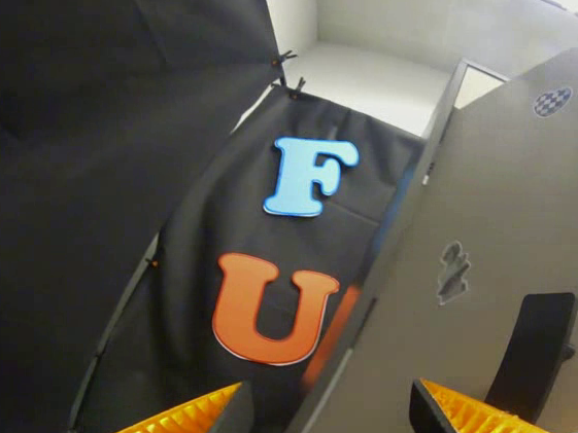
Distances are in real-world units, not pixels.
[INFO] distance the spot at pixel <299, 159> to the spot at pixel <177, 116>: 0.439 meters.
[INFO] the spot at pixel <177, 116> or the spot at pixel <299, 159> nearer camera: The spot at pixel <177, 116>.
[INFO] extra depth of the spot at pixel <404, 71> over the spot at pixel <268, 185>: 1.408 meters.
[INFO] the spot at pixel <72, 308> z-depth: 0.686 meters.
